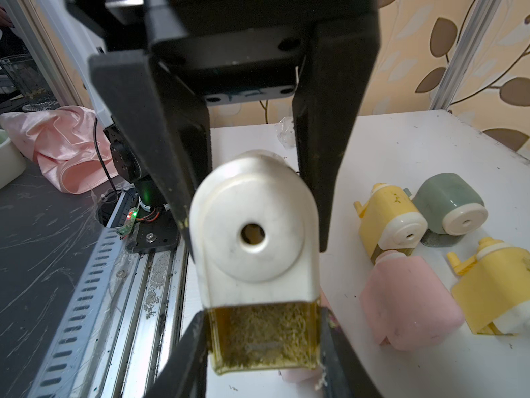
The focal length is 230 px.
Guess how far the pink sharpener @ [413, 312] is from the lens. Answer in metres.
0.196 m
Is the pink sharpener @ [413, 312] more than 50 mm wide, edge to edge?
Yes
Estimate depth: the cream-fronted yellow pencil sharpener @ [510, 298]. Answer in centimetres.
21.3 cm
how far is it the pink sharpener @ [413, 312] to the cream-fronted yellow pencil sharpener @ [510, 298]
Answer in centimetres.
10.4 cm
